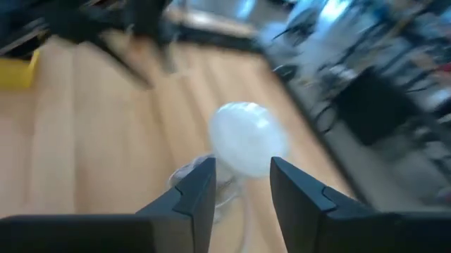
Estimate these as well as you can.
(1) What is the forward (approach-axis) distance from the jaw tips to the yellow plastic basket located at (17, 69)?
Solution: About 8.8 in along the axis.
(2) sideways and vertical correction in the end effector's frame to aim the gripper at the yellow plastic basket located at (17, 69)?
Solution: The gripper should go 11.6 in left and 0.8 in up.
